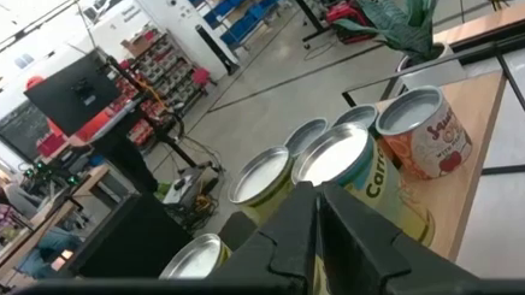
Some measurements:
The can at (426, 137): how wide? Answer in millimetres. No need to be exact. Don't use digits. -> fifty-seven millimetres
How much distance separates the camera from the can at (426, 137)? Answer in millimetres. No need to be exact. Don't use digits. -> three hundred nineteen millimetres
